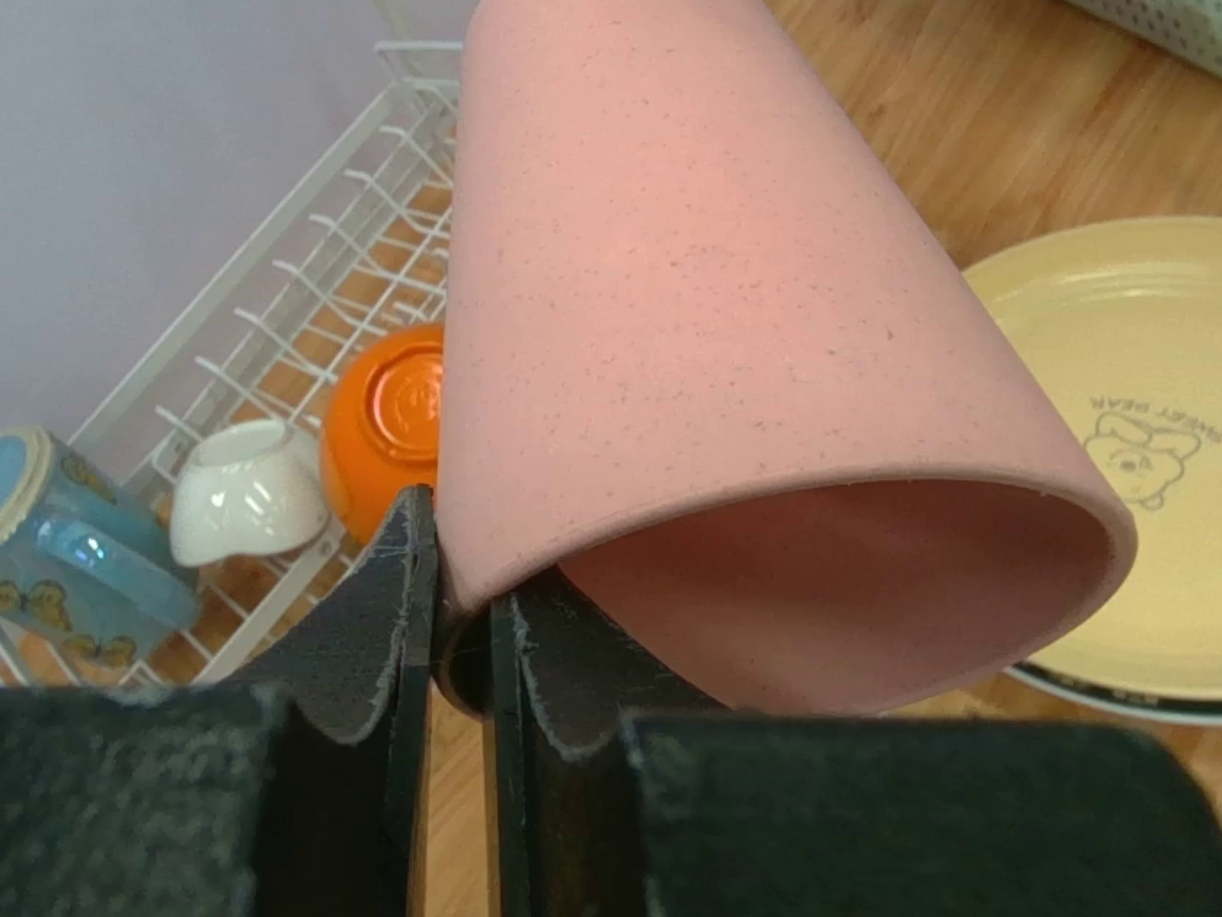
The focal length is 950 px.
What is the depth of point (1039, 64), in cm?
51.2
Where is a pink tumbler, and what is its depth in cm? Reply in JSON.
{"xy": [757, 434], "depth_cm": 9.2}
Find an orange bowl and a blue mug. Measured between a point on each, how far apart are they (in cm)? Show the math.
Orange bowl: pixel (381, 405), depth ≈ 40.9 cm
Blue mug: pixel (40, 540), depth ≈ 43.5 cm
Difference across the image ≈ 17.3 cm
Depth difference = 43.5 - 40.9 = 2.6 cm
Distance = √(difference across the image² + depth difference²) = √(17.3² + 2.6²) = 17.5 cm
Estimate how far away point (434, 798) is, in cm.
6.4
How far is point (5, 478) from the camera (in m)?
0.449
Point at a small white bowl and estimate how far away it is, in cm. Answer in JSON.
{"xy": [246, 497], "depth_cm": 44.7}
